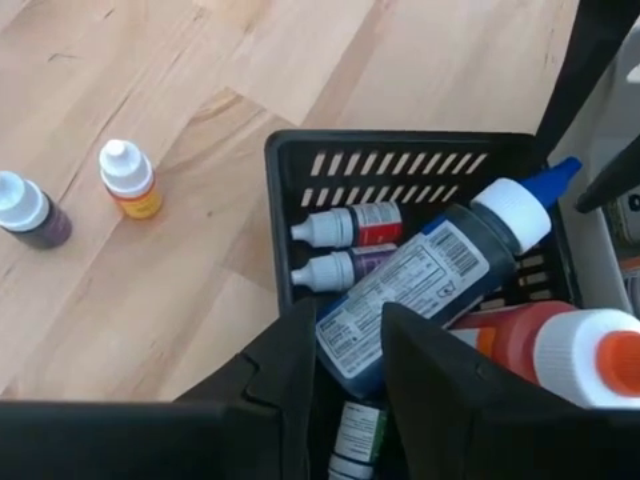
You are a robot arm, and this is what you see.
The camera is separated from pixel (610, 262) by 17 cm.
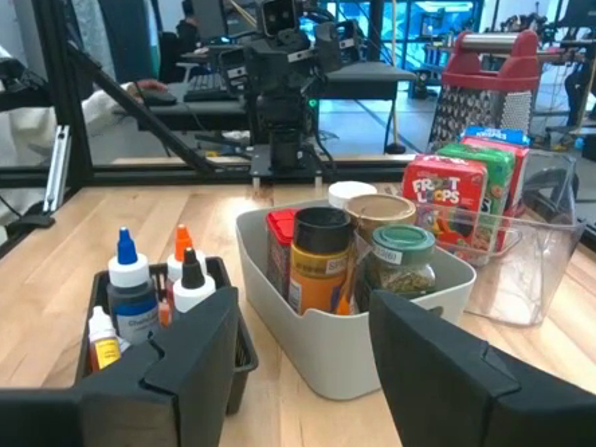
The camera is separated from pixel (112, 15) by 402 cm.
